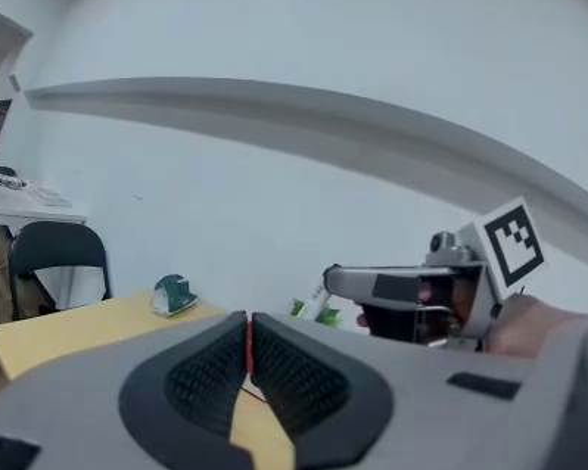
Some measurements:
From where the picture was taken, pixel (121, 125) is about 0.843m away.
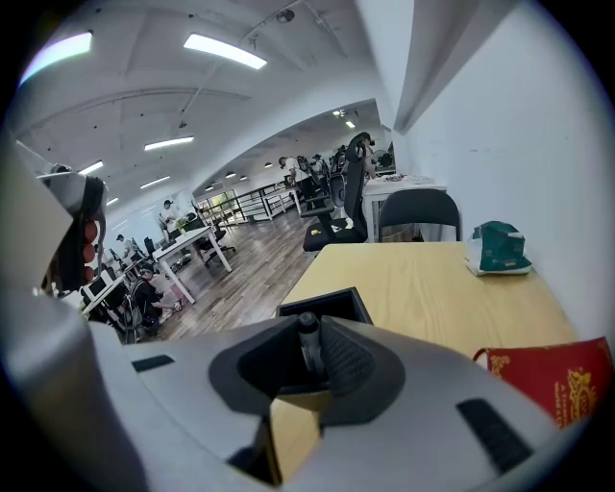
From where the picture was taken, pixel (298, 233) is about 2.834m away.
